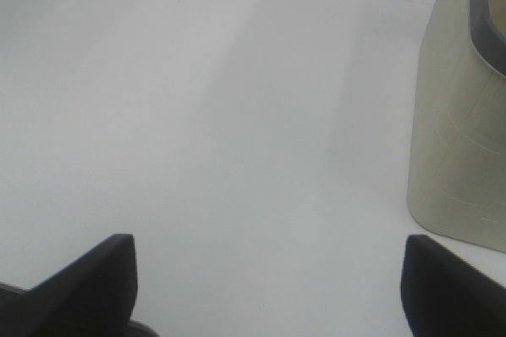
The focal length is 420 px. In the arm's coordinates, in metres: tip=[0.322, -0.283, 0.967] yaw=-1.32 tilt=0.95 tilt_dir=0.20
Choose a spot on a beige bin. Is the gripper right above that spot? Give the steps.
Beige bin: at (482, 127)
Going straight down, the gripper lands: below the image
Error right in the image ≈ 0.157 m
Error up in the image ≈ 0.137 m
Image right, in the arm's axes = (cos(yaw), sin(yaw)) = (cos(-1.32), sin(-1.32)) = (0.248, -0.969)
Image up, in the arm's axes = (-sin(yaw), cos(yaw)) = (0.969, 0.248)
Move = error right × image right + error up × image up = 0.157 × (0.248, -0.969) + 0.137 × (0.969, 0.248) = (0.172, -0.118) m
Target = tip + move = (0.322, -0.283) + (0.172, -0.118) = (0.494, -0.401) m
Length of the move = √(0.172² + (-0.118)²) = 0.209 m
Lined up (within 0.02 m)? 0.209 ≥ 0.02, so no
